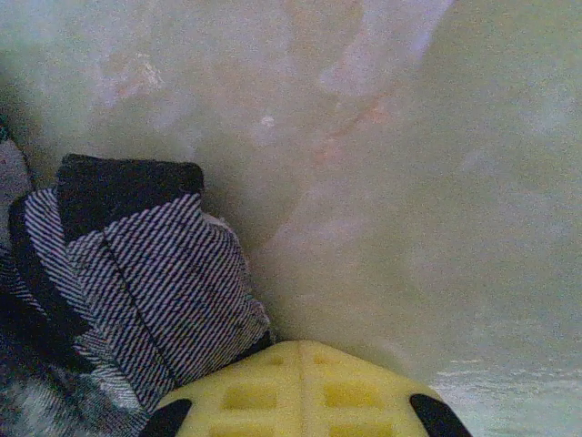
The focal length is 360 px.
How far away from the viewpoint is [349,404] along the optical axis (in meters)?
0.069

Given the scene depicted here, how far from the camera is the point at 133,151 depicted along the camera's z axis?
8.2cm

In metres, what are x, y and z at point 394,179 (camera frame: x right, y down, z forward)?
(0.017, -0.007, 0.061)

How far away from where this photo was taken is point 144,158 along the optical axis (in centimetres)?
8.1

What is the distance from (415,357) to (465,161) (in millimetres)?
44

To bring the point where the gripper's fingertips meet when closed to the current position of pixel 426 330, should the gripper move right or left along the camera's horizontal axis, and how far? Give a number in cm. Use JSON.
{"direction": "right", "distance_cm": 2.5}

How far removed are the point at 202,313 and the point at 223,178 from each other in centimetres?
2.8

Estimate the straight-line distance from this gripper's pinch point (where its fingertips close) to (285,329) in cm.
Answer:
1.1

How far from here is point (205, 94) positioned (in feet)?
0.223

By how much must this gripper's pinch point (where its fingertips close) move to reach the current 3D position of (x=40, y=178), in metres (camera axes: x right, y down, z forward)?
(-0.074, -0.048, 0.008)

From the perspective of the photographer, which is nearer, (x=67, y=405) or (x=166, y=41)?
(x=166, y=41)

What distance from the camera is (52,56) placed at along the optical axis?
7.9 cm

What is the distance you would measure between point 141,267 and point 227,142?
0.029m

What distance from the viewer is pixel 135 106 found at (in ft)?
0.249

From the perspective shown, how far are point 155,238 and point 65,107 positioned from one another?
4.6cm

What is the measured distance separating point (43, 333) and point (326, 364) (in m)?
0.063

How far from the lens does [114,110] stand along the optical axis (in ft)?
0.258

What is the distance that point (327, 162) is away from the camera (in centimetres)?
6.4

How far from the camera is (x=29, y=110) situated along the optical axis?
0.090 metres

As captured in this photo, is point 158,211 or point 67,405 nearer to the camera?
point 158,211

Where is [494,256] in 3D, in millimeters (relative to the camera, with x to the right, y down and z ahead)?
(34, 6, 60)

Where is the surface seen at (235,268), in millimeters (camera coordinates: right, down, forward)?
(-12, 10, 74)
